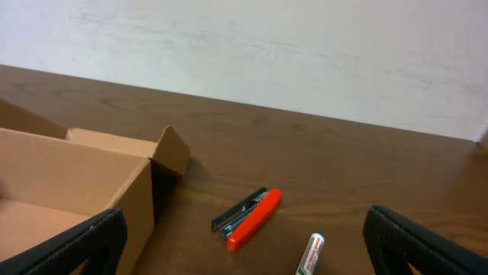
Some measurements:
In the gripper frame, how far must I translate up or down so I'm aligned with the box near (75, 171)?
The gripper should go 6.6 centimeters down.
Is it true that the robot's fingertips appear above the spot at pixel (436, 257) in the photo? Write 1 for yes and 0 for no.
1.
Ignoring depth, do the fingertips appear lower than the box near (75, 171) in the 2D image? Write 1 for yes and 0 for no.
1.
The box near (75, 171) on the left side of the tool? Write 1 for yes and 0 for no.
1
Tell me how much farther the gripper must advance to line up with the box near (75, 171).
Something like 14.0 centimeters.
